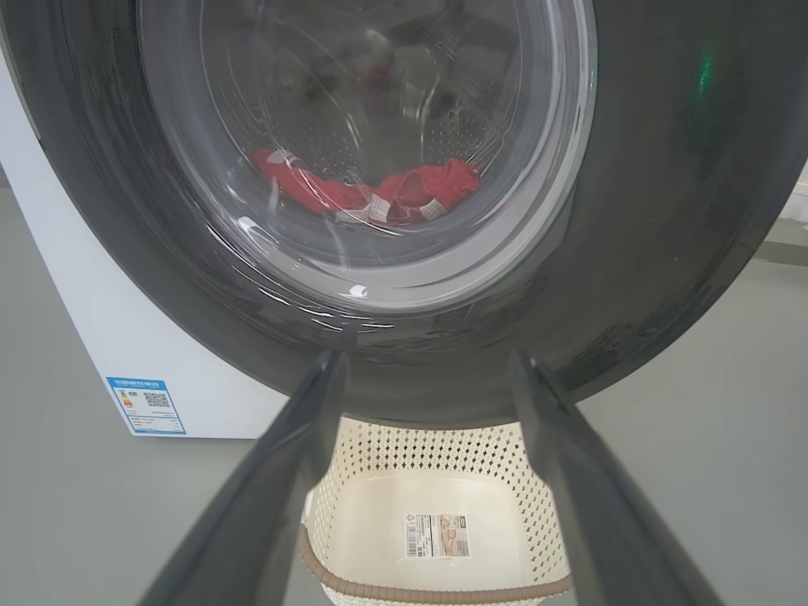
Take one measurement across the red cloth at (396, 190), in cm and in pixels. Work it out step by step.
True size: about 20.3 cm
Opposite edges: (278, 184), (468, 195)
Size in the image = sqrt((468 - 278)^2 + (195 - 184)^2) = 190 px
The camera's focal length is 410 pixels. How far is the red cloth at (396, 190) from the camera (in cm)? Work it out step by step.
Depth = focal length * true size / size in the image = 410 * 20.3 / 190 = 43.8 cm
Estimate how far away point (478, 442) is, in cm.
58.3
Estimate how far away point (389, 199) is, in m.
0.453
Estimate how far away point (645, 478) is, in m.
0.655
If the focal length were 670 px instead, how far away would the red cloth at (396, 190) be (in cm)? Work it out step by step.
Depth = focal length * true size / size in the image = 670 * 20.3 / 190 = 71.6 cm
